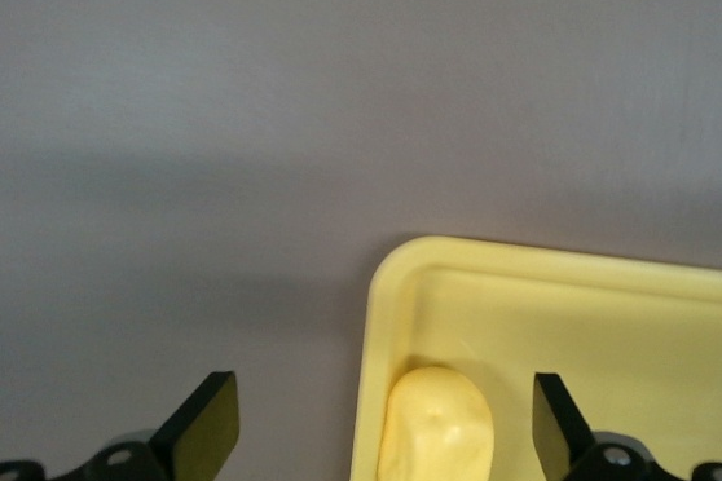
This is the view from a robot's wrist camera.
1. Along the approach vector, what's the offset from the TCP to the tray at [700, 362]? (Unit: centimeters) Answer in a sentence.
The tray at [700, 362] lies ahead of the gripper tips, along the gripper axis, by 12.1 cm.
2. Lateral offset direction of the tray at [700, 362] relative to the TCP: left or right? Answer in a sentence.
From the hand's current position, the tray at [700, 362] is to the right.
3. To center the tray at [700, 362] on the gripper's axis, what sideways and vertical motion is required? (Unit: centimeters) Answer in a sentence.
To center the tray at [700, 362] on the tool axis, the gripper moves 17.3 cm to the right and 3.3 cm down.
